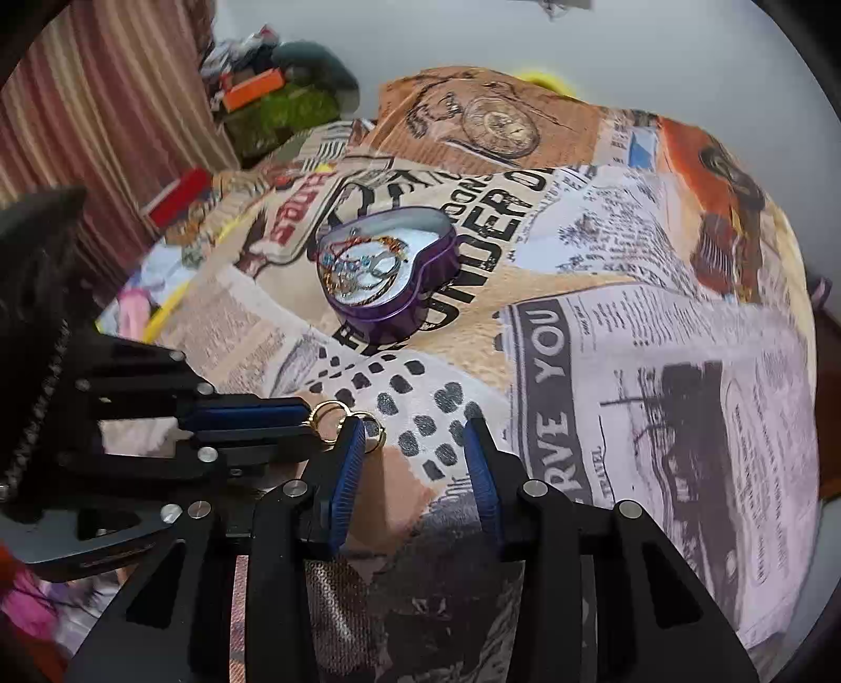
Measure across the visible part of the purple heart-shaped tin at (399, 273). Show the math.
True span ~ 9.3 cm
Endpoints: (324, 295), (458, 257)
Span in pixels = sqrt((458 - 324)**2 + (295 - 257)**2) = 139 px
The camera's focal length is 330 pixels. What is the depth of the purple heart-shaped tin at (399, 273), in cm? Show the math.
Distance = focal length * true span / span in pixels = 330 * 9.3 / 139 = 22.1 cm
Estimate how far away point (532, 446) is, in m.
0.127
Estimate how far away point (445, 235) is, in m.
0.200
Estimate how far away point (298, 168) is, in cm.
83.7
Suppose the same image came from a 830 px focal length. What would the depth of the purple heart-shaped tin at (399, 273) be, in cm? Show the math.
Distance = focal length * true span / span in pixels = 830 * 9.3 / 139 = 55.5 cm
